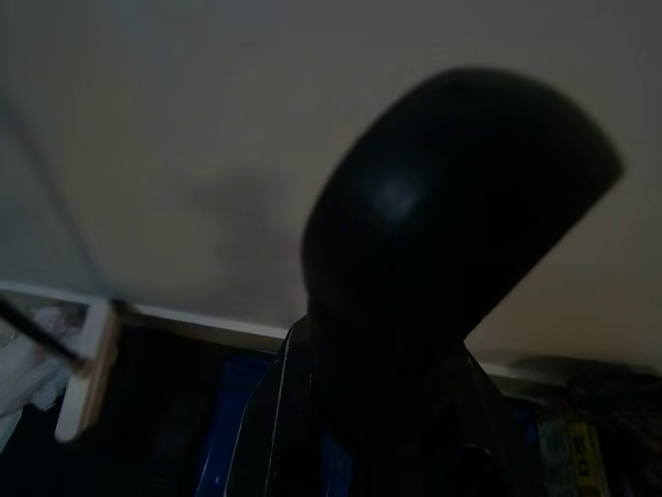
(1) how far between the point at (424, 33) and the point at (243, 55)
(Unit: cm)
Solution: 12.1 centimeters
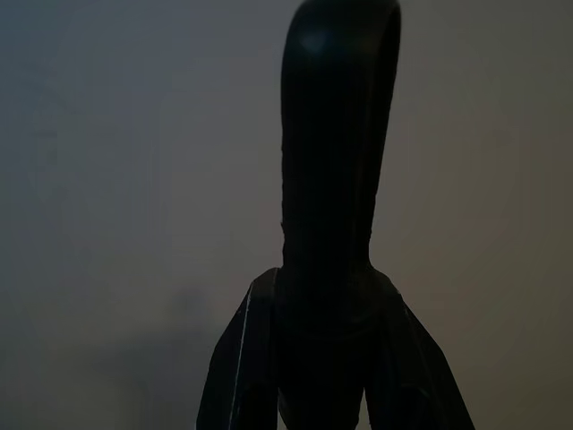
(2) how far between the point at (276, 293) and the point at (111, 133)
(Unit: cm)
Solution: 23.7 centimeters
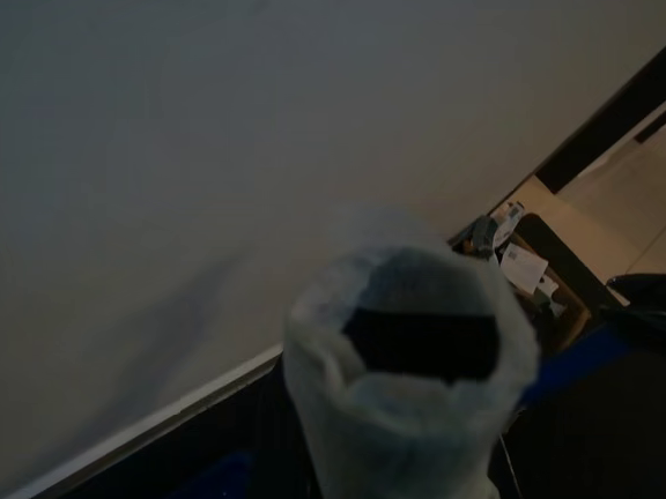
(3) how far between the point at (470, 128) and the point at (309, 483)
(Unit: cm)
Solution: 50.8 centimeters
